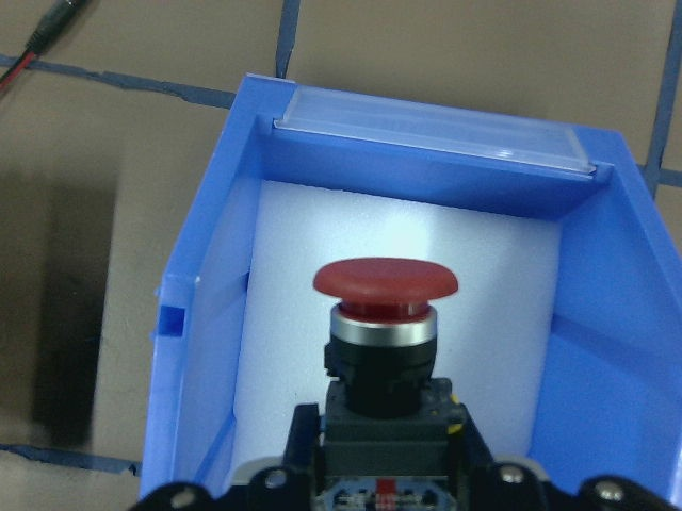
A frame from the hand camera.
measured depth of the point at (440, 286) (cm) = 14
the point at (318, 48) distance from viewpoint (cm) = 30
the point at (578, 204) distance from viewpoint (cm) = 26
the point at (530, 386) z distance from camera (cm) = 29
